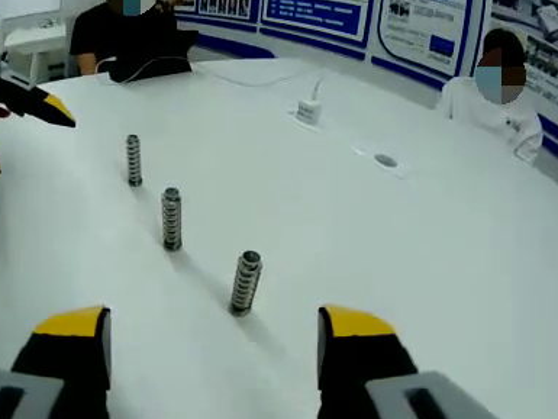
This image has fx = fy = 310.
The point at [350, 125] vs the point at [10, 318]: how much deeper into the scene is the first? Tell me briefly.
Looks like 17.3 inches.
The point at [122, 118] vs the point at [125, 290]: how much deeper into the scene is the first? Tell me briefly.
Looks like 9.4 inches.
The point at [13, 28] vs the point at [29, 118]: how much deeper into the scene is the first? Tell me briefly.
Looks like 78.0 inches.
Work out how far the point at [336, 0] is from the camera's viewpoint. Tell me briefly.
Maybe 78.3 inches.
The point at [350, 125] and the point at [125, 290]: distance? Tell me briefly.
Roughly 20.3 inches in a straight line.
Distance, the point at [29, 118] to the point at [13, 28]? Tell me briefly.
Estimated: 167.7 inches.
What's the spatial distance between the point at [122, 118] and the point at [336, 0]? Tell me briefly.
Just about 89.3 inches.
